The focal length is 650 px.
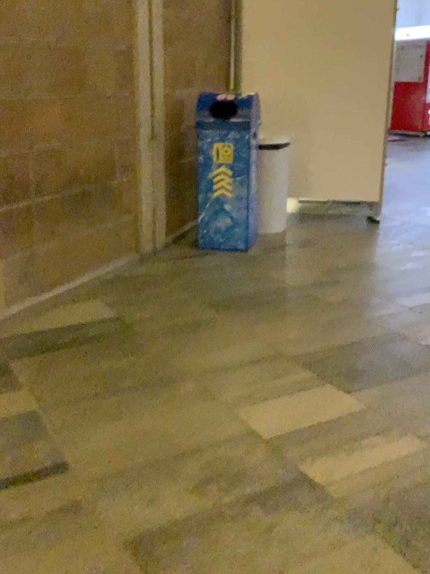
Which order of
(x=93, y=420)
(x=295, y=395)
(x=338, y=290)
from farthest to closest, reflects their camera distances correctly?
(x=338, y=290), (x=295, y=395), (x=93, y=420)

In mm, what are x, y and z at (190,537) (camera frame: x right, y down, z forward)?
(-65, 645, 1699)

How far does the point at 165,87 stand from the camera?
169 inches

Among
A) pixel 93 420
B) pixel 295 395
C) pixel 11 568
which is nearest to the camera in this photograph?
pixel 11 568

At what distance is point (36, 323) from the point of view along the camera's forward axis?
3.15 meters

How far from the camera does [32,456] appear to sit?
2043 millimetres

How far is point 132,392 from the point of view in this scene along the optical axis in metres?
2.46

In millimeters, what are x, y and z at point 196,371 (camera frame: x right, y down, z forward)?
(-77, 343, 2643)

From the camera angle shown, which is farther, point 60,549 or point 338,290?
point 338,290

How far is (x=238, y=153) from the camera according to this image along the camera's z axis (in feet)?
14.0

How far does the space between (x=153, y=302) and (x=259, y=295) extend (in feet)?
1.88

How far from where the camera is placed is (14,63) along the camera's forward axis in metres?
2.93

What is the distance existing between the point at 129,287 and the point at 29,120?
1.08m

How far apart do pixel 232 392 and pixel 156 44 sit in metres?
2.53

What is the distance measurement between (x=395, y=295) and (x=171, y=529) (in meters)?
2.18

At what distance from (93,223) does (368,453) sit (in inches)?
86.7

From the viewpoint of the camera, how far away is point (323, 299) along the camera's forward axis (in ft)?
11.4

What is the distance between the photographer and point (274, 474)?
1.97m

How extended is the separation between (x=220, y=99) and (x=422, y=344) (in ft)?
7.38

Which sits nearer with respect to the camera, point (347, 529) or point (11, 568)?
point (11, 568)

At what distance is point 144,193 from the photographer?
13.6 ft

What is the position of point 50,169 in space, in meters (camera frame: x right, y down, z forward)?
(-0.85, -0.61, 3.29)

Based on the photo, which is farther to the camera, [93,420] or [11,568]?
[93,420]
